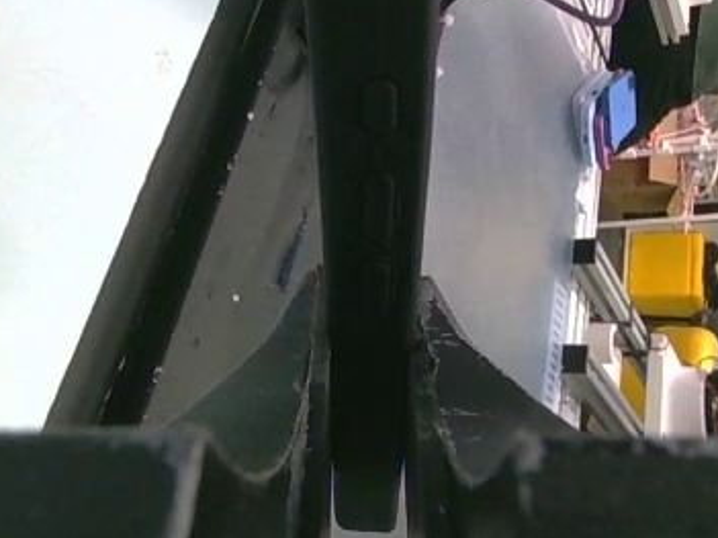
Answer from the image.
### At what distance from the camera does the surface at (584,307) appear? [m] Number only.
0.90

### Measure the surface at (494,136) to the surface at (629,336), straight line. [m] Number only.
0.45

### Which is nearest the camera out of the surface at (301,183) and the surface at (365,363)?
surface at (365,363)

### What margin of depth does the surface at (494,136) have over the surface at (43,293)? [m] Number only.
0.38

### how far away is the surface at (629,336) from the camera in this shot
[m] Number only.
1.01

